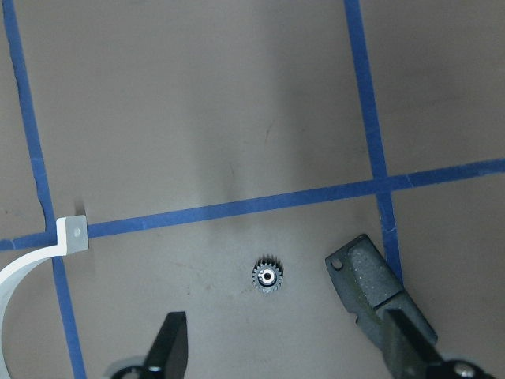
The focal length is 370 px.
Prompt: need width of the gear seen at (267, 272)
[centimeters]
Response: About 2.1 centimeters

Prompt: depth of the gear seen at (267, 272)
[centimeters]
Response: About 25.6 centimeters

